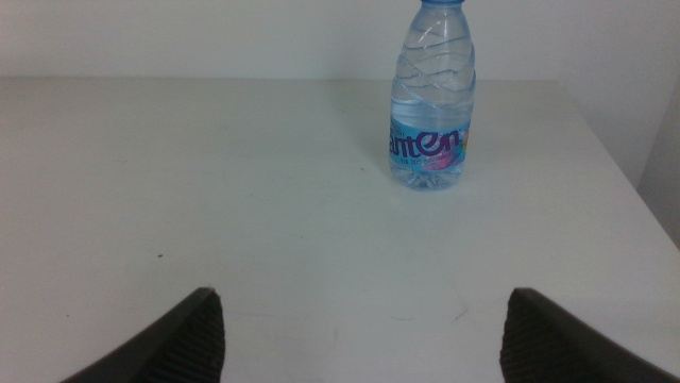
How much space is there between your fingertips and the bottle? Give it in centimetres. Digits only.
26.7
